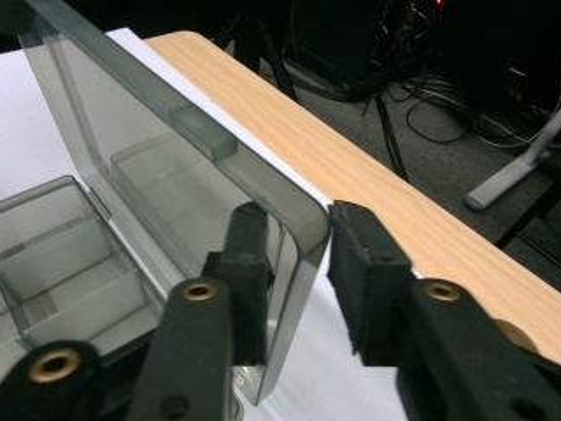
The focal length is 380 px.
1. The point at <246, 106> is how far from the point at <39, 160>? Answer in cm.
Somewhere around 22.4 cm.
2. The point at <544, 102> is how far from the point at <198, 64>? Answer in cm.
Somewhere around 164.4 cm.
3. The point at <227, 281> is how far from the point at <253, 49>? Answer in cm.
Somewhere around 154.9 cm.
